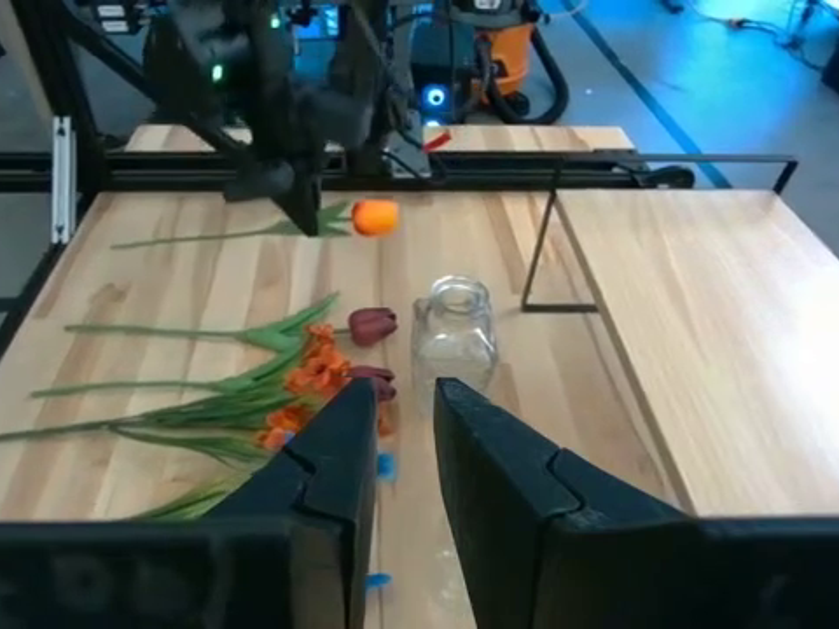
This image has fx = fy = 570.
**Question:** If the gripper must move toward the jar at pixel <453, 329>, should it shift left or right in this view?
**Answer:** right

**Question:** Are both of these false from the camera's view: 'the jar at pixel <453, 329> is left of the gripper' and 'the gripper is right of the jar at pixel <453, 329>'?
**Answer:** yes

